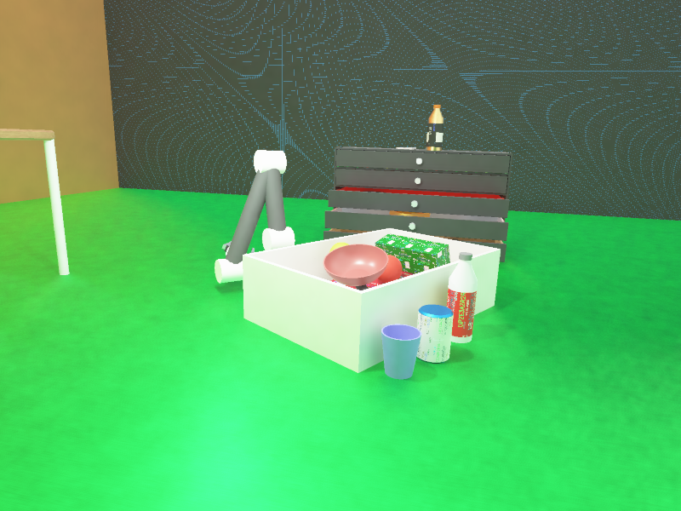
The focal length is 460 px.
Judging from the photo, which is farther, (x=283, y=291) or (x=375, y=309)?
(x=283, y=291)

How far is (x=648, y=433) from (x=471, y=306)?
413 millimetres

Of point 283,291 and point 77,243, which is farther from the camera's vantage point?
point 77,243

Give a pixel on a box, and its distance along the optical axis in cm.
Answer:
(414, 252), 129.4 cm

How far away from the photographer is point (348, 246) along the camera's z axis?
1.19 metres

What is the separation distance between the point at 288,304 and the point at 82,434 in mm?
476

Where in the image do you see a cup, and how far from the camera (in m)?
(400, 349), 0.897 m

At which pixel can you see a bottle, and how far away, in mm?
(462, 299), 1072 mm

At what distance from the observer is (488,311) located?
1314 millimetres

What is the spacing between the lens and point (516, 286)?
61.13 inches

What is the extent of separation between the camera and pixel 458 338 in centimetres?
109.6

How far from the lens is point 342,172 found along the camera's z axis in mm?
2094

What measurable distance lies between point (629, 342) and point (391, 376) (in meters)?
0.64

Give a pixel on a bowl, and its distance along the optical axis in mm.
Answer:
[356, 264], 1185 mm

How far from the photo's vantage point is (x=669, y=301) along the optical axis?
1445mm

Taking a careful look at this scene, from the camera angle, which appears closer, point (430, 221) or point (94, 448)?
point (94, 448)

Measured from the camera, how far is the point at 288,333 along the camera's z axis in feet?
3.56

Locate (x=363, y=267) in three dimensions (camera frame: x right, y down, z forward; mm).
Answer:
(57, 31, 1175)

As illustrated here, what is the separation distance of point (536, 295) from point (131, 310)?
3.947 feet

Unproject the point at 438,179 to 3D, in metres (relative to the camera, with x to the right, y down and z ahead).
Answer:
(0.426, -0.330, 2.010)

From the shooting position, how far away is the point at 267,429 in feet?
2.46
